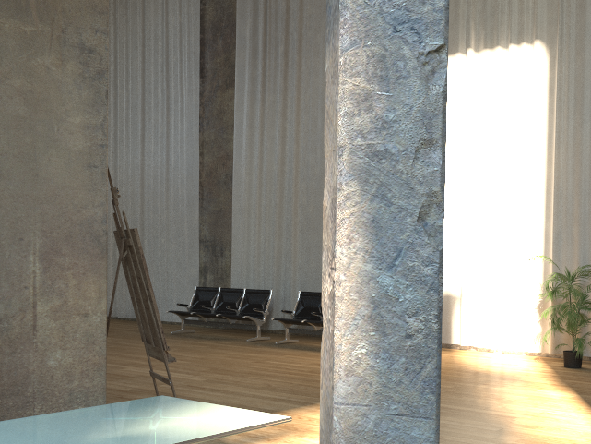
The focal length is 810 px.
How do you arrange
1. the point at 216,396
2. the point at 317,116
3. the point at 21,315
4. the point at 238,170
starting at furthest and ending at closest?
the point at 238,170 > the point at 317,116 > the point at 216,396 > the point at 21,315

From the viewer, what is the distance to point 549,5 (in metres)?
11.5

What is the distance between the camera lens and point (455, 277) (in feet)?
39.8

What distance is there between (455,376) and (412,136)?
733 centimetres

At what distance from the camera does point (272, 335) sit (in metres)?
14.1

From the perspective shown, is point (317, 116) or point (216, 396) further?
point (317, 116)

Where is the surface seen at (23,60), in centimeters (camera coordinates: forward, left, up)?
(544, 177, 104)

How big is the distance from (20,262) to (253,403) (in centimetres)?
278

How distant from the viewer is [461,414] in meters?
6.92

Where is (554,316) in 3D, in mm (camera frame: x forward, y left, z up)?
(10391, -3371, -1221)

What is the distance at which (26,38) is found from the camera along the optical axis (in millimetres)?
5457

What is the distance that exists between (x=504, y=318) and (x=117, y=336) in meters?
6.36

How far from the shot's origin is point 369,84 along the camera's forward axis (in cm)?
240

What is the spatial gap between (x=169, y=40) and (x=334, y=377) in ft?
48.6

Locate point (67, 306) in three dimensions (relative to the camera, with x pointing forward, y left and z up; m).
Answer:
(5.62, 1.58, -0.58)

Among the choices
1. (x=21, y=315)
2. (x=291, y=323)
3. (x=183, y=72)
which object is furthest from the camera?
(x=183, y=72)

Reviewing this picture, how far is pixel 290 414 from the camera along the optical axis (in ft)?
22.4

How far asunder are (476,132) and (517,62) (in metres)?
1.13

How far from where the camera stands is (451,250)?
479 inches

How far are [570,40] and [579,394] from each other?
5.35 metres

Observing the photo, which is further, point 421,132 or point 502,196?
point 502,196

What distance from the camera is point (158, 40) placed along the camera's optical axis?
16.6 m

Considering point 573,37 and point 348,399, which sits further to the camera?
point 573,37
